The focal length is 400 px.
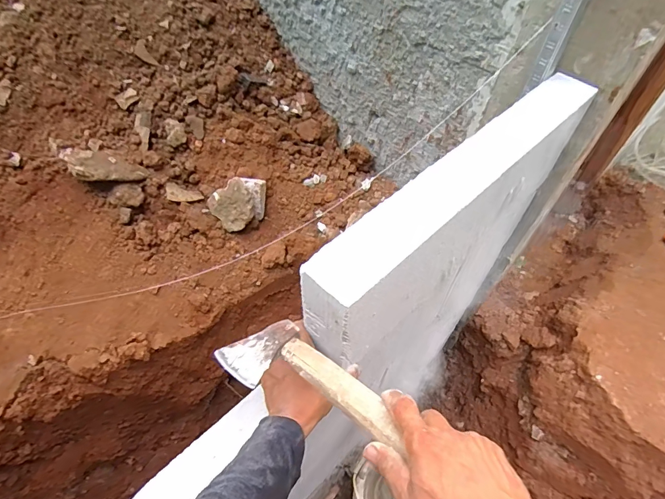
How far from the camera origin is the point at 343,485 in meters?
1.203

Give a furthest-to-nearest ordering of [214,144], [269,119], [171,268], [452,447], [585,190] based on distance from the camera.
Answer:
[585,190], [269,119], [214,144], [171,268], [452,447]

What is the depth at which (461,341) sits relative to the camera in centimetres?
134.4

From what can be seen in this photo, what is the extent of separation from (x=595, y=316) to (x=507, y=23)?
0.793 meters

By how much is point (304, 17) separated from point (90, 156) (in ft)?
2.033

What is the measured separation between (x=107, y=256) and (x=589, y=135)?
0.979 m

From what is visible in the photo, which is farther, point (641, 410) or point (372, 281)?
point (641, 410)

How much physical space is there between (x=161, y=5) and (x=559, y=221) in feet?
5.802

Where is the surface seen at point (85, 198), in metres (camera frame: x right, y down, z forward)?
(-0.537, -0.106, 0.893)

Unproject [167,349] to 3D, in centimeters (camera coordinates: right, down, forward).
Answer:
(-32.7, 20.1, 78.6)

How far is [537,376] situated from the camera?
1068 mm

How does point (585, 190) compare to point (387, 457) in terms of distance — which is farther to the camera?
point (585, 190)

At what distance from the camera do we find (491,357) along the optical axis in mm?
1220

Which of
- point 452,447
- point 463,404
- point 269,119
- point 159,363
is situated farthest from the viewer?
point 463,404

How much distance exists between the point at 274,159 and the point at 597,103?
70.5 cm

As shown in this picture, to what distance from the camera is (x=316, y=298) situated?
44.8cm

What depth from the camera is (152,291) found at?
82.4 centimetres

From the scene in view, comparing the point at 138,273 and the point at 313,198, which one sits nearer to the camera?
the point at 138,273

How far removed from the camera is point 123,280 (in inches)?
33.08

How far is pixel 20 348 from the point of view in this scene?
2.478 feet

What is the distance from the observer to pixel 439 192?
0.509 meters

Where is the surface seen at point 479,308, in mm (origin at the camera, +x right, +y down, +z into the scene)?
(456, 188, 1219)

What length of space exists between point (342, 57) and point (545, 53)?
20.60 inches
